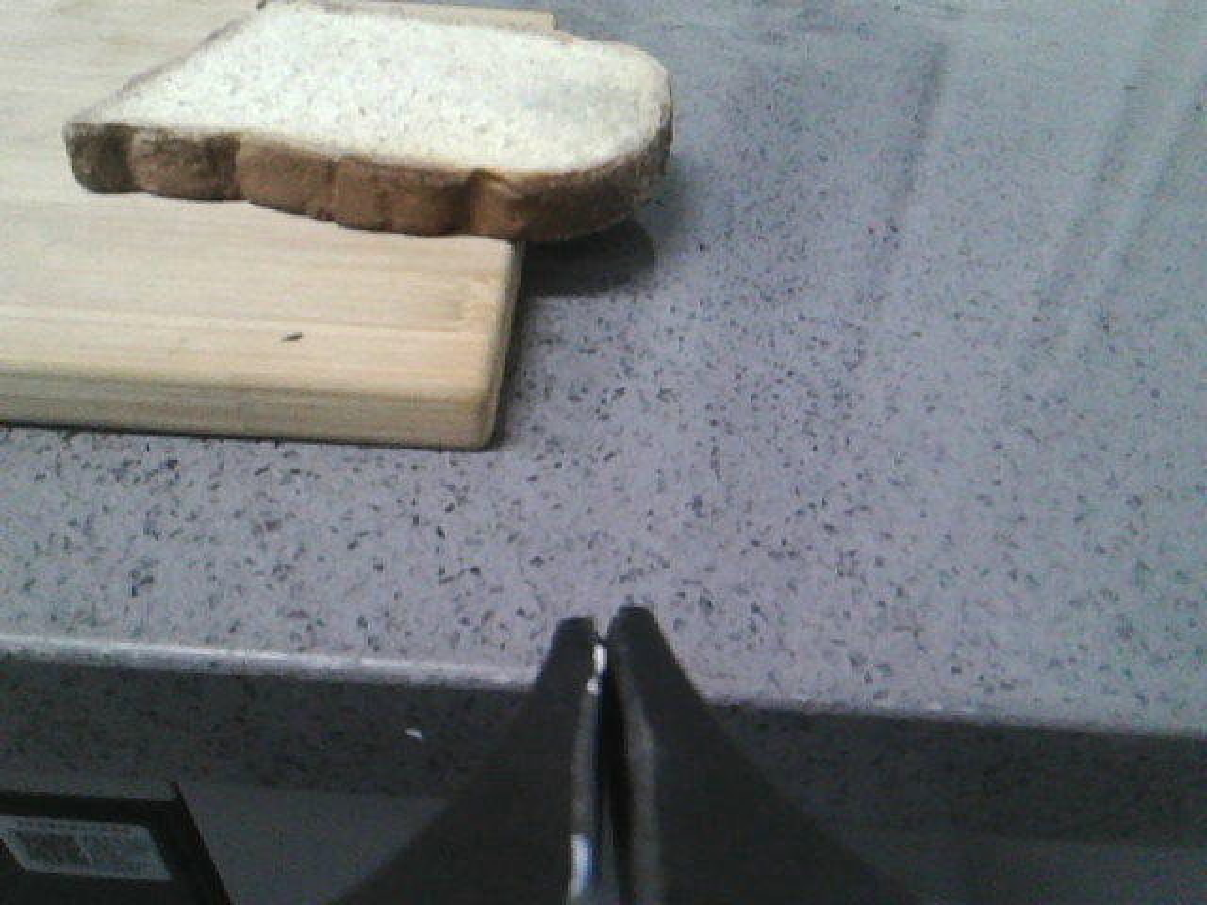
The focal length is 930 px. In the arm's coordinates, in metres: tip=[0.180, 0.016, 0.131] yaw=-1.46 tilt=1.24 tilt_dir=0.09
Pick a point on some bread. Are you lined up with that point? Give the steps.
Bread: at (387, 114)
Spot straight below the gripper: (615, 809)
Offset right in the picture ≈ -0.057 m
Offset up in the picture ≈ 0.168 m
Picture right, in the arm's axes = (cos(yaw), sin(yaw)) = (cos(-1.46), sin(-1.46)) = (0.111, -0.994)
Picture up, in the arm's axes = (-sin(yaw), cos(yaw)) = (0.994, 0.111)
Move = offset right * picture right + offset up * picture up = -0.057 * (0.111, -0.994) + 0.168 * (0.994, 0.111) = (0.161, 0.075) m
Goal = tip + move = (0.180, 0.016) + (0.161, 0.075) = (0.341, 0.091) m
Distance to move = sqrt(0.161^2 + 0.075^2) = 0.178 m
Lined up (within 0.02 m)? 0.178 >= 0.02, so no
